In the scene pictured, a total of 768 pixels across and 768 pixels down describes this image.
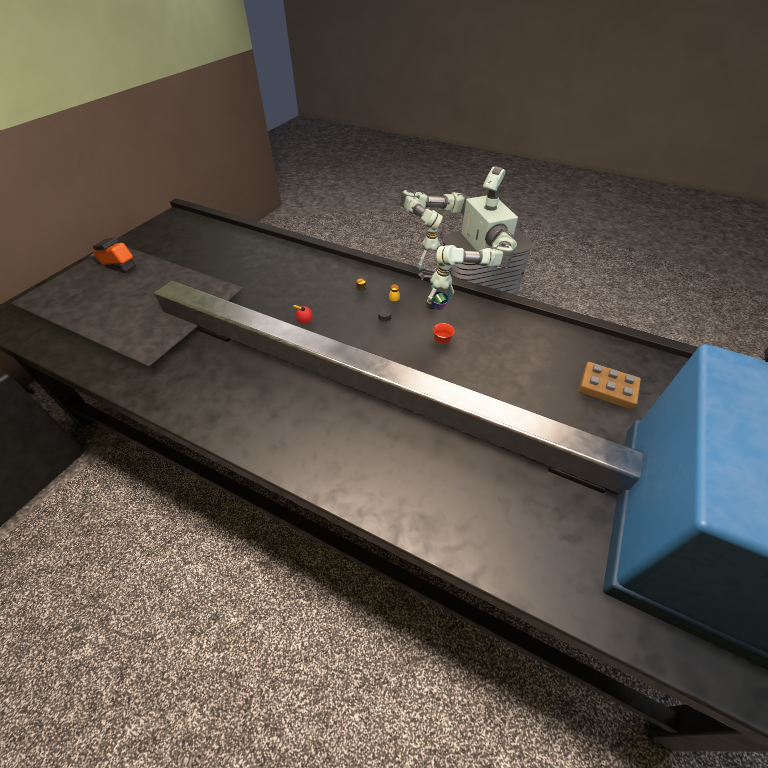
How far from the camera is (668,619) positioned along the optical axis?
1196 millimetres

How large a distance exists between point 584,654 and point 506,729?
1.535ft

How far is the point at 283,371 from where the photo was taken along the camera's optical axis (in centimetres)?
186.8

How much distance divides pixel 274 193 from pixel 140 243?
2192 mm

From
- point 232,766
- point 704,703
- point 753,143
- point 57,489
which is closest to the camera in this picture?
point 704,703

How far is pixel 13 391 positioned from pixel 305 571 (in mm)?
1668

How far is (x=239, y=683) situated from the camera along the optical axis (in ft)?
5.832

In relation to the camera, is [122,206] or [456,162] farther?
[456,162]

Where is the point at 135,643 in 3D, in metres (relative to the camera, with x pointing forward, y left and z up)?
(1.873, 1.108, -1.157)

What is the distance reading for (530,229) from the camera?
423.8 cm

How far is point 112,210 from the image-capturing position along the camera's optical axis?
2.971 m

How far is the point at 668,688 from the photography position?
1.127 m

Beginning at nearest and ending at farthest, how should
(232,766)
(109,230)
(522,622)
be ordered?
(232,766) < (522,622) < (109,230)

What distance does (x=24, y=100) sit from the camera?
2.334 m

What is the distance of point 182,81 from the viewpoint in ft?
10.179

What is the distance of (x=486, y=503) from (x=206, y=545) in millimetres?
1506

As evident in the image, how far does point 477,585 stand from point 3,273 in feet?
10.265

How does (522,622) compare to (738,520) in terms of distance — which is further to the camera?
(522,622)

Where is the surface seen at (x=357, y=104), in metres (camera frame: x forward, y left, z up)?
(5.952, 0.376, 3.962)

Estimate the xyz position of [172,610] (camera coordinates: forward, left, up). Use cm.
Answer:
(196.0, 98.7, -105.7)

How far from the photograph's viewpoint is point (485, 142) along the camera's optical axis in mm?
5526

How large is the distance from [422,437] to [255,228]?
1.824 meters
